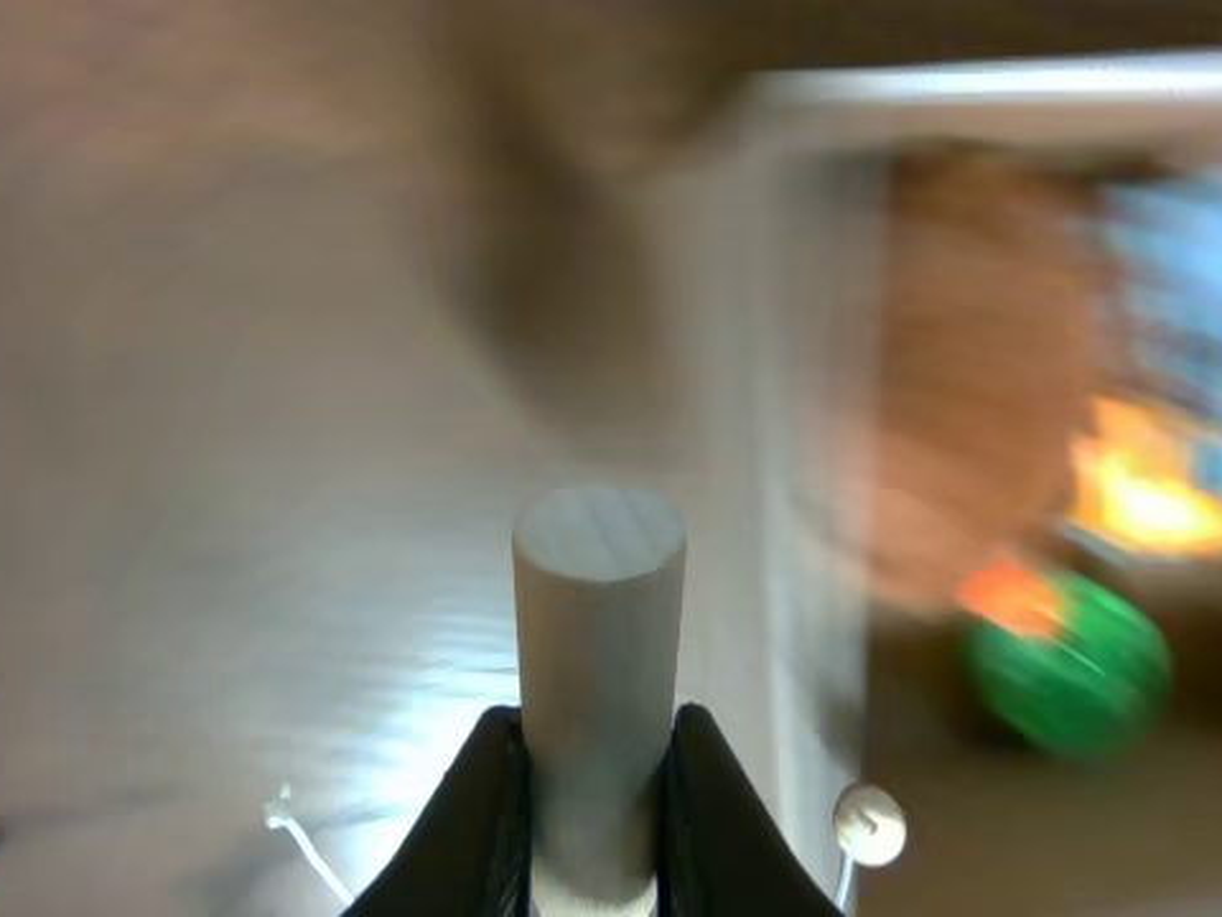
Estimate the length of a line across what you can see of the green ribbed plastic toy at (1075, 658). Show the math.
Real size ≈ 5.1 cm
Edge pixels: (1018, 731), (1121, 602)
Size in the image = sqrt((1121 - 1018)^2 + (731 - 602)^2) = 165 px
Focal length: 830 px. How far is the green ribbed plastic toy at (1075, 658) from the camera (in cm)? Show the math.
Distance = focal length * real size / size in the image = 830 * 5.1 / 165 = 25.7 cm
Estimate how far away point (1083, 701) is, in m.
0.246
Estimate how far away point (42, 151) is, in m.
0.219
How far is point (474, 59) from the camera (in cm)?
23.0
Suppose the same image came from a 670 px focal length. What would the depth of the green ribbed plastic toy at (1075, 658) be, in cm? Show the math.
Distance = focal length * real size / size in the image = 670 * 5.1 / 165 = 20.7 cm
